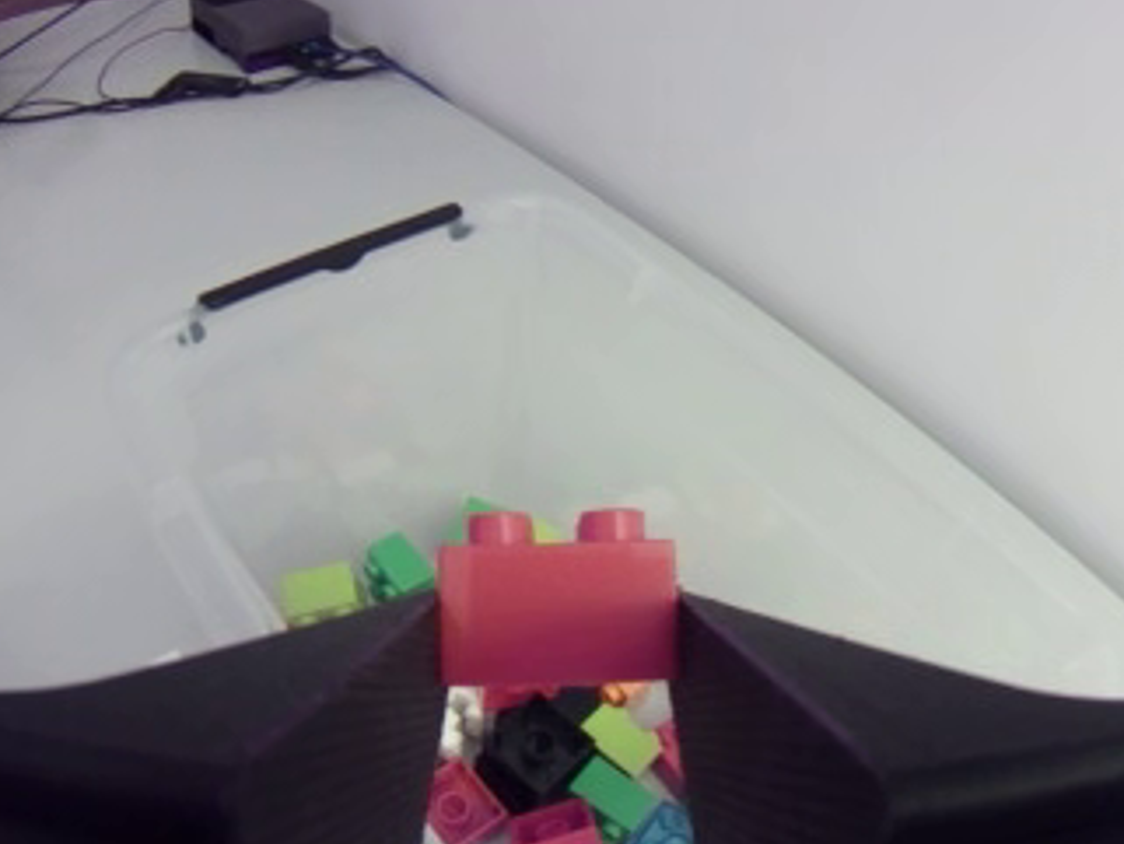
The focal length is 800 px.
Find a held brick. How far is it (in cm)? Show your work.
Position in the image: (558, 590)
Edge pixels: (555, 542), (560, 689)
Apparent size = sqrt((560 - 555)**2 + (689 - 542)**2) = 147 px
Real size ~ 2.0 cm
Depth = focal length * real size / apparent size = 800 * 2.0 / 147 = 10.9 cm
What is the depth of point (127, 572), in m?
0.36
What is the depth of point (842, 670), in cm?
6.4
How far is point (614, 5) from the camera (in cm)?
57.5
